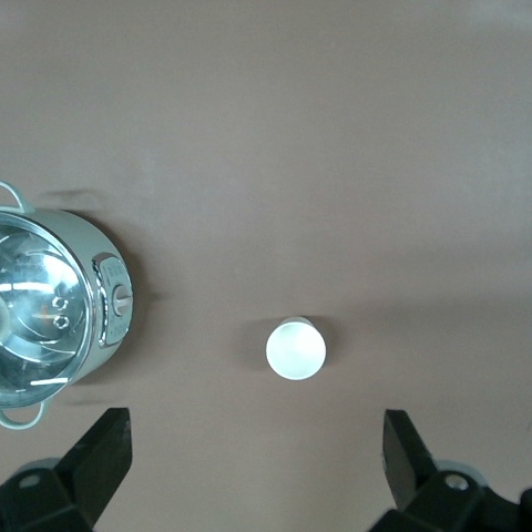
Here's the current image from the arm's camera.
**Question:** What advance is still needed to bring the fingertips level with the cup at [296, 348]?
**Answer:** ~0.38 metres

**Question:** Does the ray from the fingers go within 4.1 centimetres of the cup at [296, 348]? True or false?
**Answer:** false

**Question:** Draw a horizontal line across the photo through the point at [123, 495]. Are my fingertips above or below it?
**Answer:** above

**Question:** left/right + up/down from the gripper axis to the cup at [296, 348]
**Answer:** right 0.03 metres / down 0.07 metres

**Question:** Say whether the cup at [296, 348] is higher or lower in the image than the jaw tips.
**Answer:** higher

